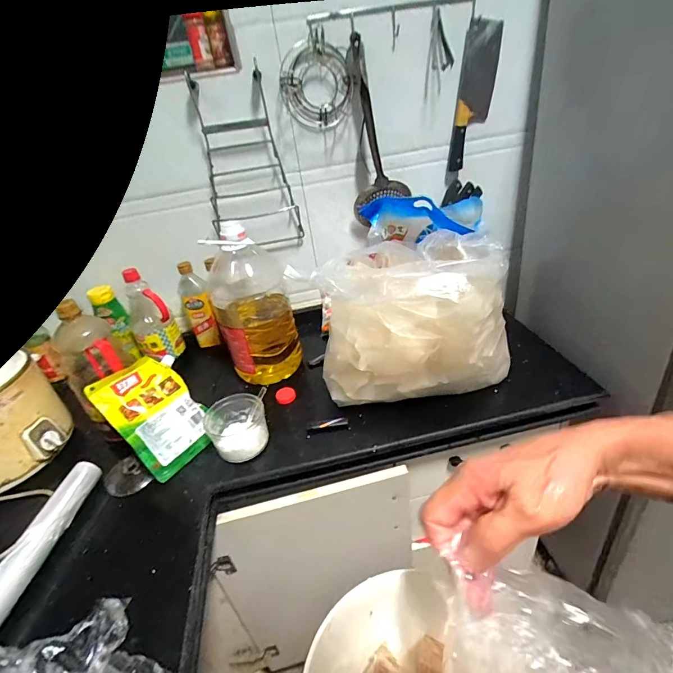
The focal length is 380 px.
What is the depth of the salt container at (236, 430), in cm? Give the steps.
Edges: (237, 393), (237, 463)
Real span ≈ 12.9 cm
Span in the image = 463 - 393 = 70 px
Depth = focal length · real span / span in the image = 380 · 12.9 / 70 = 70.0 cm
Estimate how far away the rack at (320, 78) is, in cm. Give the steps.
Edges: (318, 25), (318, 131)
Real span ≈ 22.2 cm
Span in the image = 131 - 25 = 106 px
Depth = focal length · real span / span in the image = 380 · 22.2 / 106 = 79.6 cm
